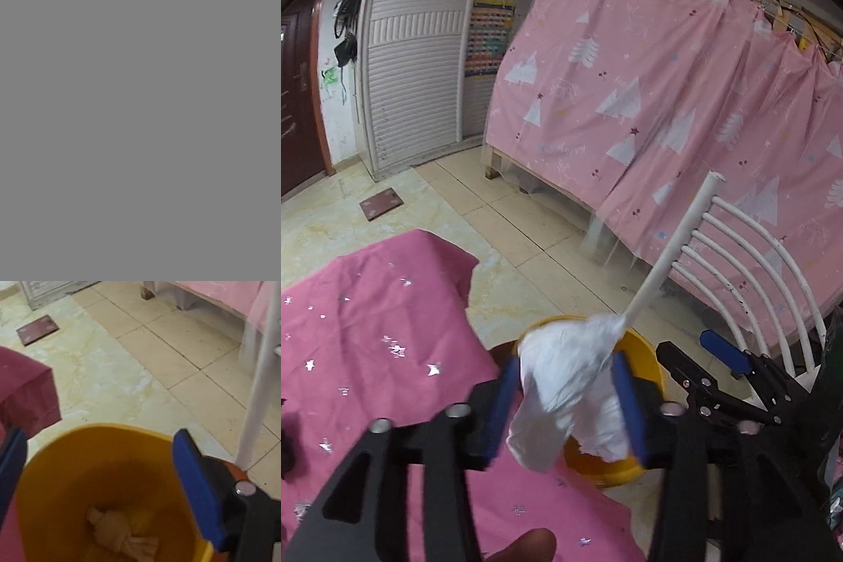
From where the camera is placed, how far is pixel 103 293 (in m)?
1.833

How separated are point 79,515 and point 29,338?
1512 millimetres

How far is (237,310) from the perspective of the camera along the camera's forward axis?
102.3cm

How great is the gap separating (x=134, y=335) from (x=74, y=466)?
4.046 ft

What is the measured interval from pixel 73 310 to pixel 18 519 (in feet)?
5.669

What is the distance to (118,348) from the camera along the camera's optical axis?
1408 millimetres

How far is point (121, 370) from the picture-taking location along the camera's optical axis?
4.261 feet

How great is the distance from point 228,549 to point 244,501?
15mm

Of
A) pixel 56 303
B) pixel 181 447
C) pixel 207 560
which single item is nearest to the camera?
pixel 181 447

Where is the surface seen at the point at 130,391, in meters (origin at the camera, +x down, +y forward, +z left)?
(-0.131, 1.207, 0.042)

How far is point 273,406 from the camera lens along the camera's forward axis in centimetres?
103.3

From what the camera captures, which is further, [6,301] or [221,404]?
[6,301]

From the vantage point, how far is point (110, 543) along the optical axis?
0.407 m

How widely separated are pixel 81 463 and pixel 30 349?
1.426 metres

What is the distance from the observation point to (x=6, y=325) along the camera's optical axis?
1.798 m

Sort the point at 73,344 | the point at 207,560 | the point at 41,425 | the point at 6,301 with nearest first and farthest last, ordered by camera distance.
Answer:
1. the point at 207,560
2. the point at 41,425
3. the point at 73,344
4. the point at 6,301

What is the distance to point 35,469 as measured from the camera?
0.294m

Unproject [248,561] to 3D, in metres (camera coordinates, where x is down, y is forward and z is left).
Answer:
(0.035, 0.058, -0.027)

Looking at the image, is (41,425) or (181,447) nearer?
(181,447)

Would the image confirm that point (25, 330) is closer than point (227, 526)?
No

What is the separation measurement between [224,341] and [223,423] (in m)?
0.495

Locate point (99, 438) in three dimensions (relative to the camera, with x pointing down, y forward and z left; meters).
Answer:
(0.020, 0.318, 0.047)

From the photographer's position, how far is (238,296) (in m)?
0.984
